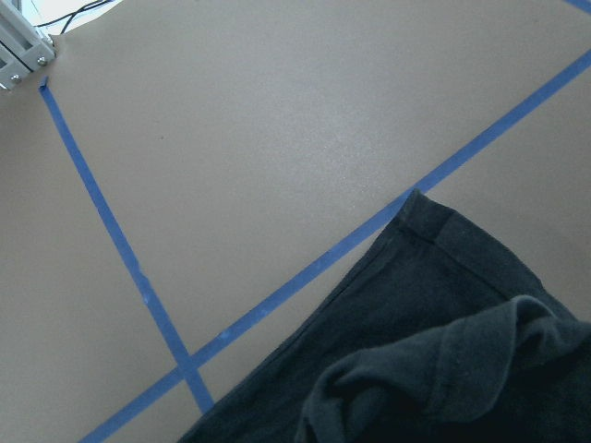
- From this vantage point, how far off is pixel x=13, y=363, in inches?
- 12.4 in
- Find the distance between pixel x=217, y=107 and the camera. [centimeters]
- 37.6 cm
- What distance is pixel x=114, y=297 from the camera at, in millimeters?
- 318 mm
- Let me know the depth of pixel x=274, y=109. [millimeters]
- 359 mm
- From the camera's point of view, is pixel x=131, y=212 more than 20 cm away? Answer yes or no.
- yes
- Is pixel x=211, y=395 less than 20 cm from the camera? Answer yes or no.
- no
